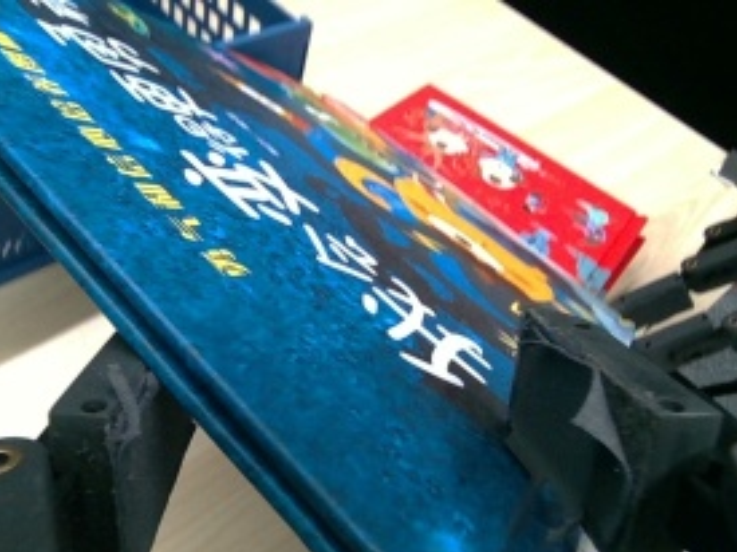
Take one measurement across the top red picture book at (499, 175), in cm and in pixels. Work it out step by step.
Real size ≈ 17.7 cm
Endpoints: (395, 106), (629, 262)
Size in pixels = √((629 - 395)² + (262 - 106)²) = 281 px
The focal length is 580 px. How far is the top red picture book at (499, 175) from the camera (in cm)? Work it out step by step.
Distance from the camera = focal length · real size / size in pixels = 580 · 17.7 / 281 = 36.5 cm
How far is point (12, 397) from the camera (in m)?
0.271
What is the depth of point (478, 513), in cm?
8.6
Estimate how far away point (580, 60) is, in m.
0.536
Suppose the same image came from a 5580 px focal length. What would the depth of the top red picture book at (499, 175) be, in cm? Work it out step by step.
Distance from the camera = focal length · real size / size in pixels = 5580 · 17.7 / 281 = 351.5 cm
